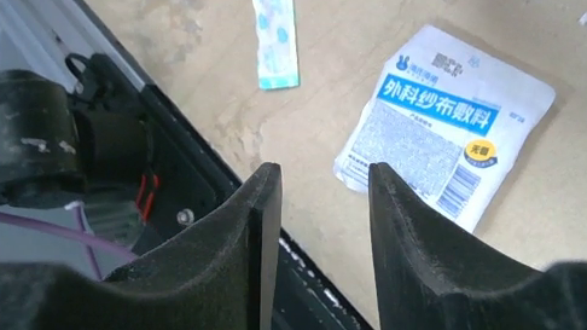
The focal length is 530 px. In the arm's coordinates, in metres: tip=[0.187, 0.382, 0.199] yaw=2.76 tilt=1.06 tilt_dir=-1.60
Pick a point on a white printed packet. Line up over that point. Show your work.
White printed packet: at (453, 113)
Going straight down, the gripper lands at: (485, 162)
Gap right in the image ≈ -0.018 m
Gap up in the image ≈ 0.028 m
Image right, in the arm's axes = (cos(yaw), sin(yaw)) = (cos(2.76), sin(2.76)) = (-0.928, 0.372)
Image up, in the arm's axes = (-sin(yaw), cos(yaw)) = (-0.372, -0.928)
Move = gap right · image right + gap up · image up = -0.018 · (-0.928, 0.372) + 0.028 · (-0.372, -0.928) = (0.006, -0.033) m
New position = tip + move = (0.187, 0.382) + (0.006, -0.033) = (0.193, 0.349) m
Length of the move = √(0.006² + (-0.033)²) = 0.034 m
Lined up before moving (within 0.02 m)? 0.034 ≥ 0.02, so no
